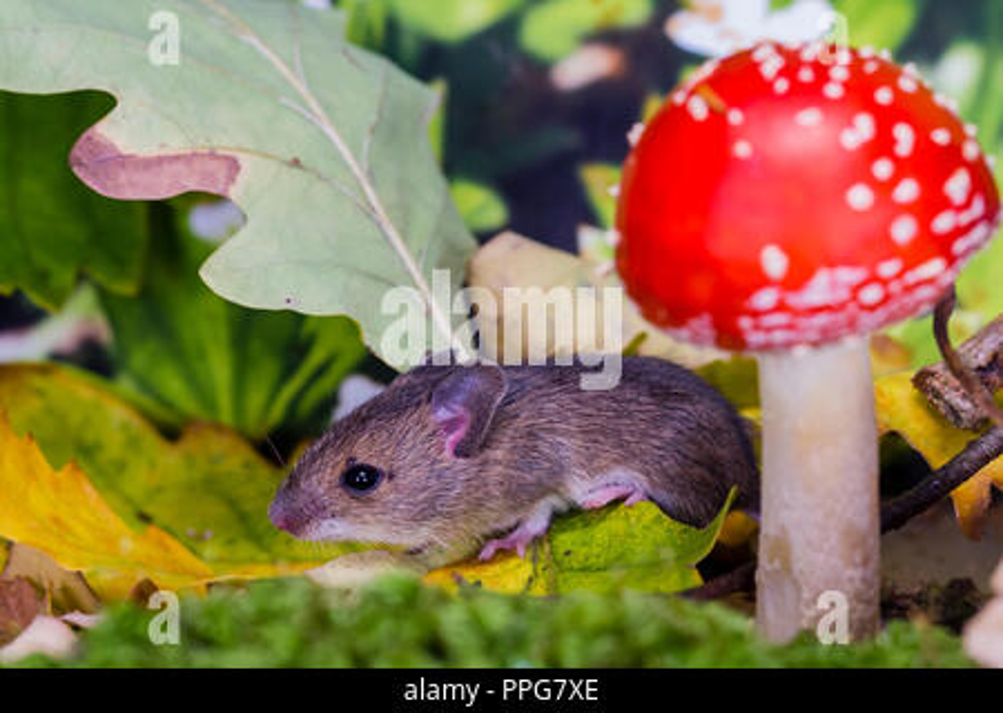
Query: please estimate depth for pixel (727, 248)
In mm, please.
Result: 234 millimeters
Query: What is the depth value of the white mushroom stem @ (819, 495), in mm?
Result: 261 millimeters
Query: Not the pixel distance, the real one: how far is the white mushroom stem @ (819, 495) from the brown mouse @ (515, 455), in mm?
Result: 67 millimeters
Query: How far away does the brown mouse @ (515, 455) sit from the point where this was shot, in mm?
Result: 312 millimeters
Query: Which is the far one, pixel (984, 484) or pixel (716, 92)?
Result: Pixel (984, 484)
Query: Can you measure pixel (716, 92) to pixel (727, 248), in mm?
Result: 21 millimeters
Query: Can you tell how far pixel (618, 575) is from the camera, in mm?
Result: 275 millimeters
